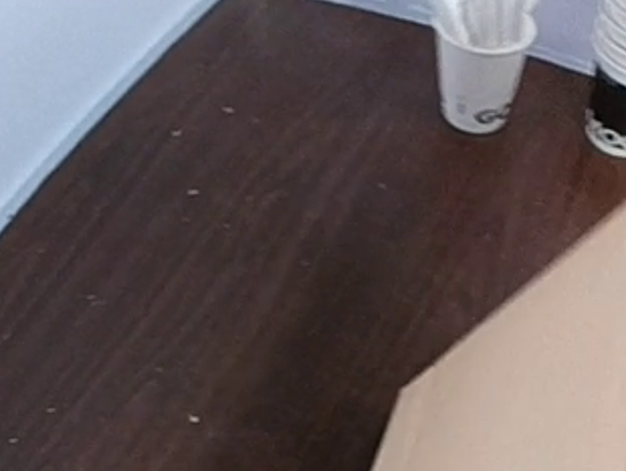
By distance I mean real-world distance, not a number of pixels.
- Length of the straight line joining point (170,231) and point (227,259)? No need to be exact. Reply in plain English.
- distance from point (170,231) to point (227,259) is roughly 65 millimeters
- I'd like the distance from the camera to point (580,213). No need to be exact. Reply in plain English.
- From the lens, point (580,213) is about 576 millimeters away.
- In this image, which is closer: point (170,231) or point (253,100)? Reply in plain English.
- Of point (170,231) and point (253,100), the shallower in depth is point (170,231).
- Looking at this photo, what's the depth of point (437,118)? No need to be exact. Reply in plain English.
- The distance from the camera to point (437,118) comes out to 660 millimeters.
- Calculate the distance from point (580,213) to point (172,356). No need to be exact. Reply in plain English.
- From point (580,213) to point (172,356) it is 373 millimeters.
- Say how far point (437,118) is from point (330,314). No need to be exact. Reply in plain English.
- The Euclidean distance from point (437,118) to point (330,314) measures 244 millimeters.
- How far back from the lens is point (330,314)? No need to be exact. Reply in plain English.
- Point (330,314) appears at a camera distance of 534 millimeters.
